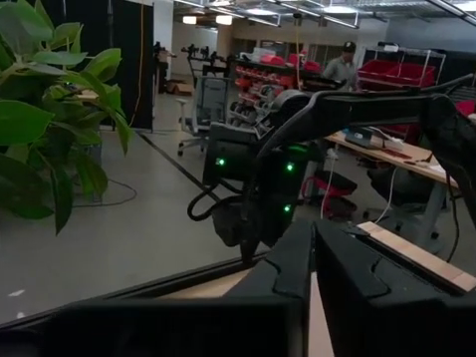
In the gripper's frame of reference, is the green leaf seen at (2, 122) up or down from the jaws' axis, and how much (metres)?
Up by 0.026 m.
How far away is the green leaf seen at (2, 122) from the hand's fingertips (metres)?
0.179 m.
